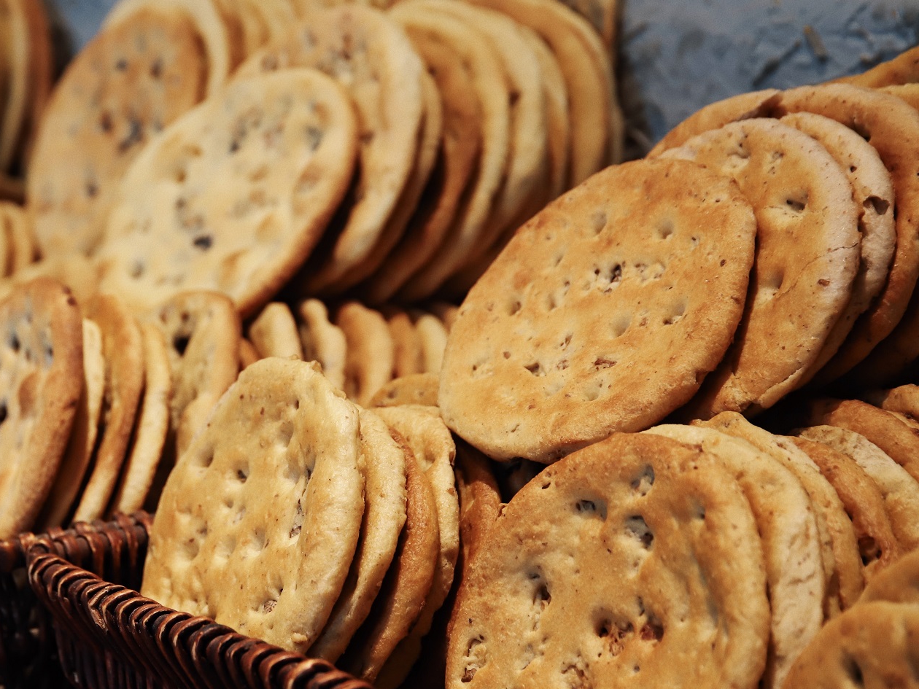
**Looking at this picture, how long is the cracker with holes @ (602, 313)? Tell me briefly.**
0.103 meters end to end.

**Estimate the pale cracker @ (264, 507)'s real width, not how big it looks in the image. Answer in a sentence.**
I'd say 0.074 meters.

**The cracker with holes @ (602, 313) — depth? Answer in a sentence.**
The camera is 0.570 meters from the cracker with holes @ (602, 313).

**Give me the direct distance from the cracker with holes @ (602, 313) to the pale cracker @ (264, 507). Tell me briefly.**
Close to 0.110 meters.

